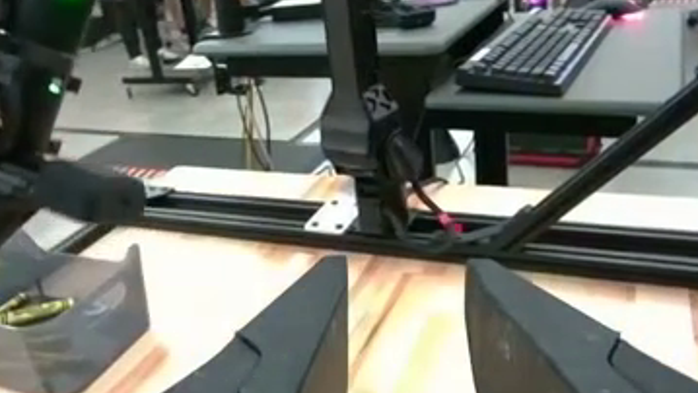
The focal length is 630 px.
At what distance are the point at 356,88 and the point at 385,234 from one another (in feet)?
0.55

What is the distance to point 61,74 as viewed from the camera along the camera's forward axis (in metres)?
0.37

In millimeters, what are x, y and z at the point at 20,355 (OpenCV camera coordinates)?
(-269, 130, 519)

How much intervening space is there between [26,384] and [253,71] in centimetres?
68.1

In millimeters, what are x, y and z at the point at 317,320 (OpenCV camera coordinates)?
(-4, 15, 80)

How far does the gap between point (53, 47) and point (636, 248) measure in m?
0.54

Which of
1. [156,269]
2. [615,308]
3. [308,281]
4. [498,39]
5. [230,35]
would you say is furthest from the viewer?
[230,35]

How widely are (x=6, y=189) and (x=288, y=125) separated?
3.26 metres

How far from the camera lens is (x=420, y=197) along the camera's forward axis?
0.68 metres

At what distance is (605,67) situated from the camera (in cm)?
97.5

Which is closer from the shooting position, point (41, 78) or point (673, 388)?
point (673, 388)

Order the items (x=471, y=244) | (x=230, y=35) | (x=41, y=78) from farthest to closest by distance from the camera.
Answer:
(x=230, y=35), (x=471, y=244), (x=41, y=78)

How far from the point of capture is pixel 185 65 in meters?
4.61

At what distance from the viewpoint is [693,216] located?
0.67m

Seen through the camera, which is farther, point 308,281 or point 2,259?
point 2,259

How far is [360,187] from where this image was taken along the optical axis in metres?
0.68

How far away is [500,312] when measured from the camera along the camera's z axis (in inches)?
3.39

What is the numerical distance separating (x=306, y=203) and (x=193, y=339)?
0.812 ft

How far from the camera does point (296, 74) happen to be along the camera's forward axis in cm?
106.0

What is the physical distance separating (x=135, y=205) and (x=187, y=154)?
10.175 ft

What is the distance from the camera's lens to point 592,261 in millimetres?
600

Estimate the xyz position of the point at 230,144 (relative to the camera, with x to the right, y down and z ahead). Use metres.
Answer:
(-0.651, -0.285, 3.457)

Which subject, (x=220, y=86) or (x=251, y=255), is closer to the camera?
(x=251, y=255)
